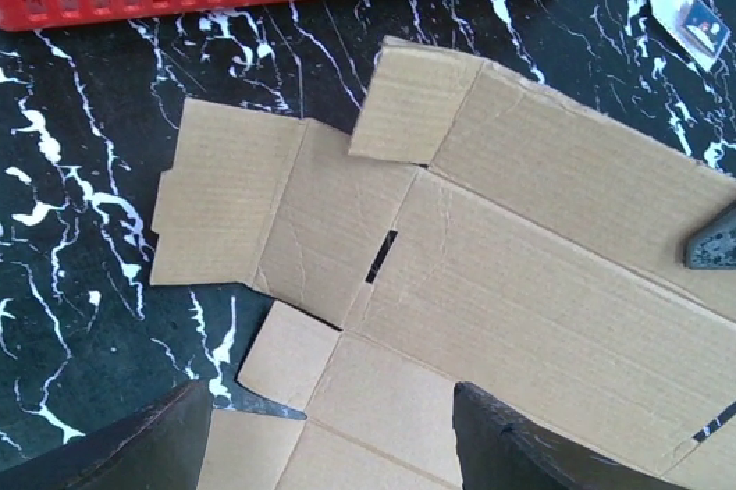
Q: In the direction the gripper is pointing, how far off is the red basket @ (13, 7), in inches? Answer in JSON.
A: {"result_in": 7.0}
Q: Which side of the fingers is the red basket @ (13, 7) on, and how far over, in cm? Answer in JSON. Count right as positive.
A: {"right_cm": -14.2}
